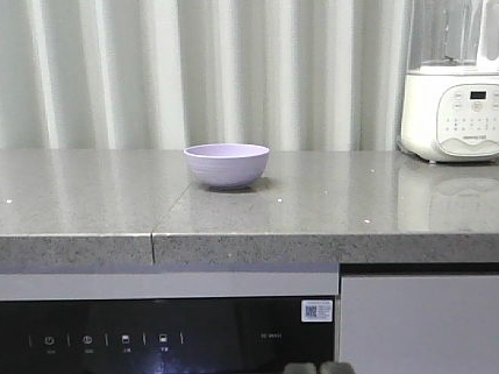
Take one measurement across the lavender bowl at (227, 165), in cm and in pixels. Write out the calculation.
Actual size ~ 11.6 cm
Opposite edges: (189, 165), (265, 165)
Apparent size = 265 - 189 = 76 px
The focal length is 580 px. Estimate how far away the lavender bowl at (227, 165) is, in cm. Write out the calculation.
Distance = focal length * actual size / apparent size = 580 * 11.6 / 76 = 88.5 cm
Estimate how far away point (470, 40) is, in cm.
112.9
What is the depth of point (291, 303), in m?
0.737
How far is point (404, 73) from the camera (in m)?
1.247
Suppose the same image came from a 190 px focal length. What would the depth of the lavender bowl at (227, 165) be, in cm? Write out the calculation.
Distance = focal length * actual size / apparent size = 190 * 11.6 / 76 = 29.0 cm
